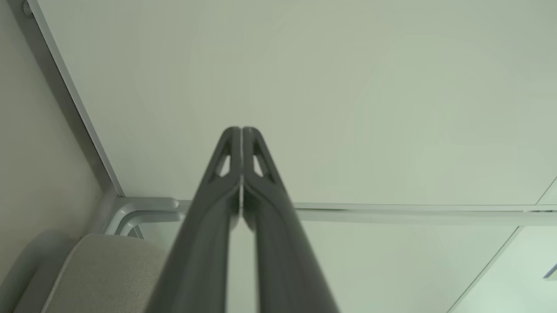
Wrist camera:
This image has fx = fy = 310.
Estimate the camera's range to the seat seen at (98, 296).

55.3 cm

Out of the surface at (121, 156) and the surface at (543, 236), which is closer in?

The surface at (121, 156)

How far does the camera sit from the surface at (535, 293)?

122.1 cm

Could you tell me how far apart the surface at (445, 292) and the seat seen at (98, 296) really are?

115.9 cm

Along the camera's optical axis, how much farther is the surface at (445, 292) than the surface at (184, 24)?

69.8 cm

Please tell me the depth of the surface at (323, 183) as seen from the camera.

84.1 cm

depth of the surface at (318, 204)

90.1 cm

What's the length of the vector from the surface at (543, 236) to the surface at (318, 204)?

66.1 cm

